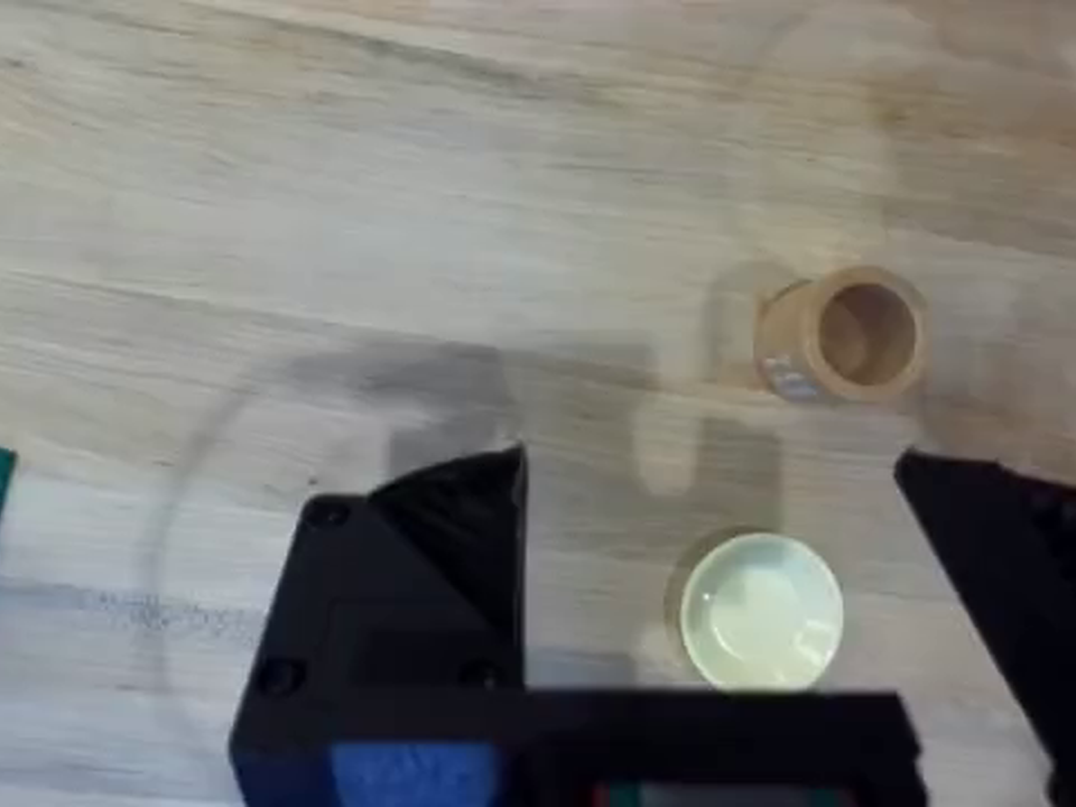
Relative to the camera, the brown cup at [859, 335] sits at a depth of 38.3 centimetres.
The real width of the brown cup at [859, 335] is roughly 7.4 centimetres.
